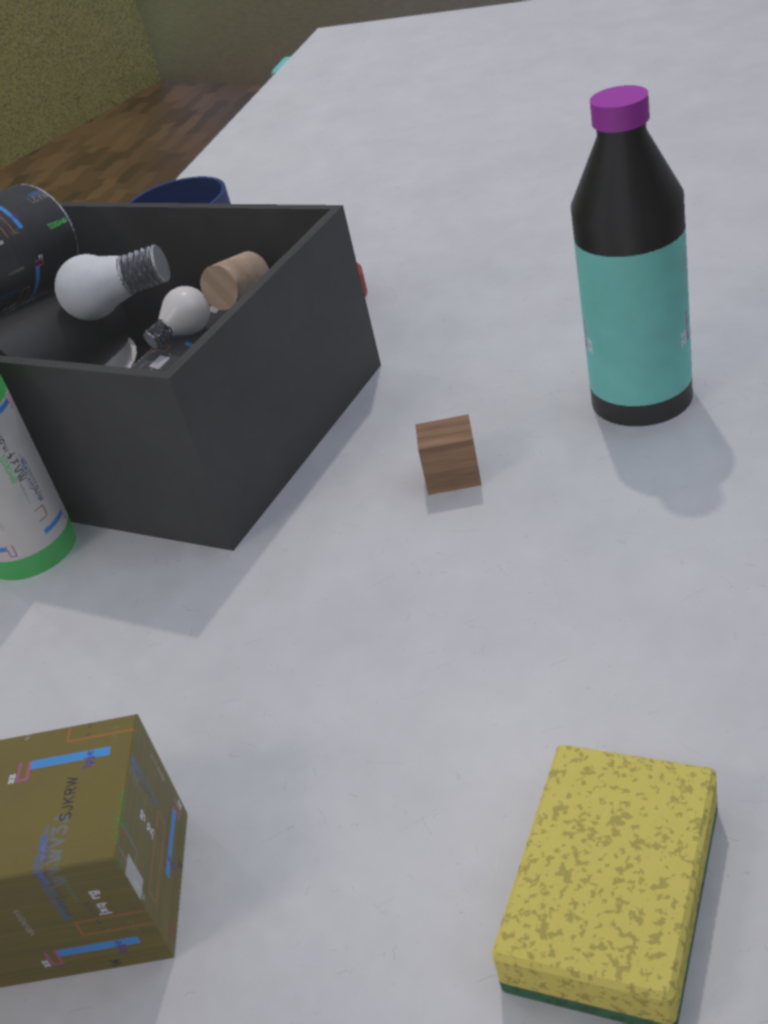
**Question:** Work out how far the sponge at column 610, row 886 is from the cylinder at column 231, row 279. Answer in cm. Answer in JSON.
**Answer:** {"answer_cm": 45.2}

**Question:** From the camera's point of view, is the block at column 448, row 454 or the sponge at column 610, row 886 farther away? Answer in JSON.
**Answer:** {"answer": "block"}

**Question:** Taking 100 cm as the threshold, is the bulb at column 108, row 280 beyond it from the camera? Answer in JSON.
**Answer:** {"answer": false}

